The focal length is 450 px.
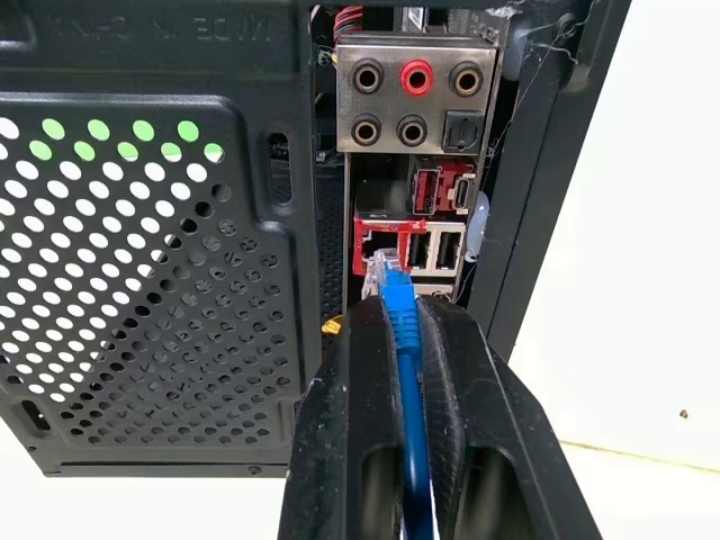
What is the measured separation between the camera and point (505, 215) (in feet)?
0.413

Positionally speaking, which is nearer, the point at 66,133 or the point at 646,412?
the point at 66,133

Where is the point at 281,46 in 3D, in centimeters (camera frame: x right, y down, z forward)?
(-1.6, -4.9, 9.7)

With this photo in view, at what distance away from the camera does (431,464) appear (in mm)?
70

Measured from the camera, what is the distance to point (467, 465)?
0.198 feet

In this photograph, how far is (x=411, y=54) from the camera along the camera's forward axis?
101 millimetres

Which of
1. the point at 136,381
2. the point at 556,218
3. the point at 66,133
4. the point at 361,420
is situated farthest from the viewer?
the point at 136,381

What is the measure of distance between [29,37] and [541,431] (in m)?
0.124

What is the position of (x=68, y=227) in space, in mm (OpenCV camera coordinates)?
(-79, -12, 121)

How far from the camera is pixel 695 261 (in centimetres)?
21.4

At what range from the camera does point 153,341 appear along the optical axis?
14.9 centimetres

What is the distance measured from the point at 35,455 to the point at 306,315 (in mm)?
139

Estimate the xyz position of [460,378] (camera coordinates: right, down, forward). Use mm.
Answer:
(16, 16, 66)

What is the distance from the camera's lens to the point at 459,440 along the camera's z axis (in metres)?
0.060

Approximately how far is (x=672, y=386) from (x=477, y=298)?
0.184m

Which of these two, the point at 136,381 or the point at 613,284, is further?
the point at 613,284

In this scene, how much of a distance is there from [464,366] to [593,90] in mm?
79

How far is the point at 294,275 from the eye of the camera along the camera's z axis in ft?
0.444

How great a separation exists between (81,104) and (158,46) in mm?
24

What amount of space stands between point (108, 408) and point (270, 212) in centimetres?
11.0

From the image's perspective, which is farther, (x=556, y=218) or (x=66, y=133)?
(x=556, y=218)

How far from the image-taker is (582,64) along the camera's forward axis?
0.100 m

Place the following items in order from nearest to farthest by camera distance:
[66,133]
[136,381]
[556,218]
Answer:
[66,133] < [556,218] < [136,381]
